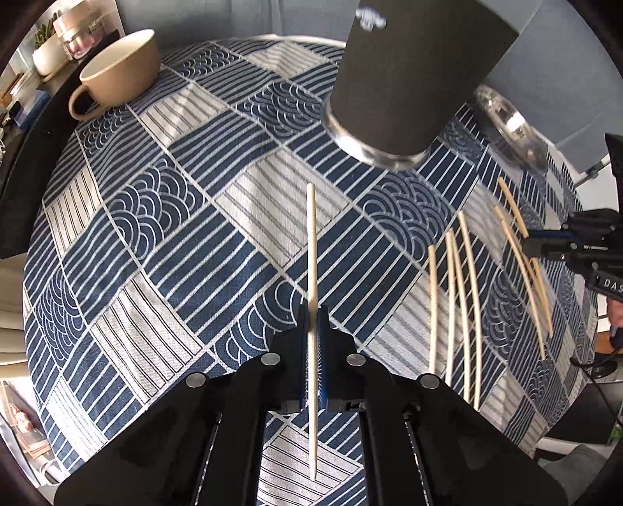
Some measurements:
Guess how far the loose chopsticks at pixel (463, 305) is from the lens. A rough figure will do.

172 mm

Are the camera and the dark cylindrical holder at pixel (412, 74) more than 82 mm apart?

Yes

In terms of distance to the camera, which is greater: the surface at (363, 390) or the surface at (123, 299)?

The surface at (123, 299)

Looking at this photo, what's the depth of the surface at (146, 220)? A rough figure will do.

148 mm

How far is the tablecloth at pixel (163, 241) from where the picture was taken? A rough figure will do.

147 mm

